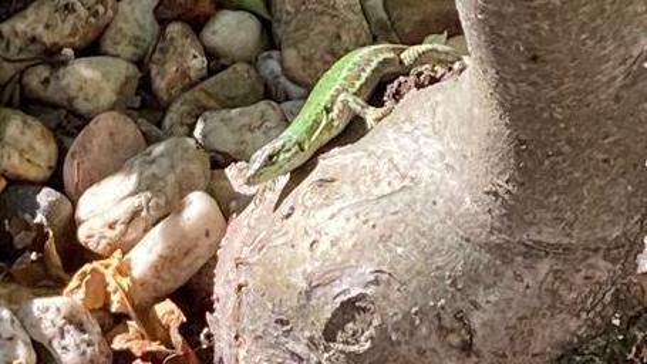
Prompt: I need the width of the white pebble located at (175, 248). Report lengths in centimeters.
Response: 2.1 centimeters

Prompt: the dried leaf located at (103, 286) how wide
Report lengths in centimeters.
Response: 2.1 centimeters

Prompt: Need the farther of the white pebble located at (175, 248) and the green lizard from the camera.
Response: The white pebble

